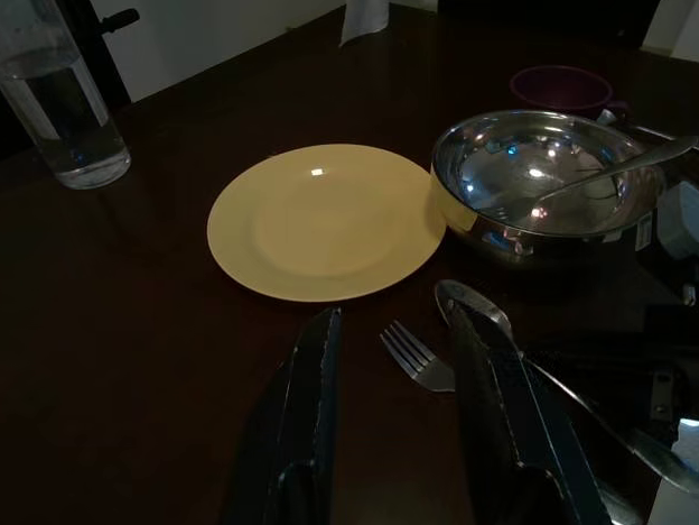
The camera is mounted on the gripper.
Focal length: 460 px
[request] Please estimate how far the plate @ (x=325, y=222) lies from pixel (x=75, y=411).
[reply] around 23.6 centimeters
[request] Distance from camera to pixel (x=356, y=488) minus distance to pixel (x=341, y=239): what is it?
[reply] around -14.0 centimeters
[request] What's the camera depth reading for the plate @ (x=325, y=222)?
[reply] around 41.5 centimeters
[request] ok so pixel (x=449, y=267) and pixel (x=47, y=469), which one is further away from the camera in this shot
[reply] pixel (x=449, y=267)
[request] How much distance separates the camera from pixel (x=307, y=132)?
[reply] around 53.1 centimeters
